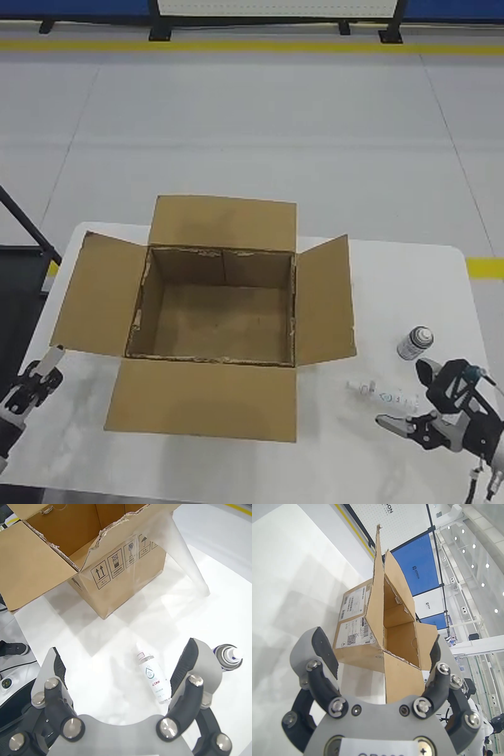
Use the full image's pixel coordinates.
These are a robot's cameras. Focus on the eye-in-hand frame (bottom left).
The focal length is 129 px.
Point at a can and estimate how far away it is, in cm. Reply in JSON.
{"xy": [228, 656], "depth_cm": 18.7}
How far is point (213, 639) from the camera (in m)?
0.301
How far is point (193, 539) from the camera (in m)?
1.151
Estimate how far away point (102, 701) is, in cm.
29.2
